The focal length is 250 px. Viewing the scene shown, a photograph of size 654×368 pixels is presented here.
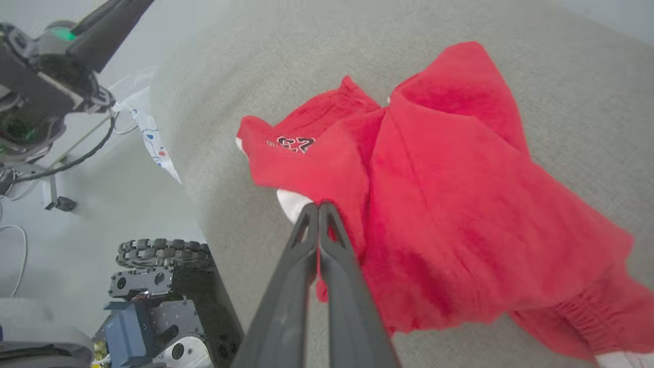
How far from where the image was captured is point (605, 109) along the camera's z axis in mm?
164
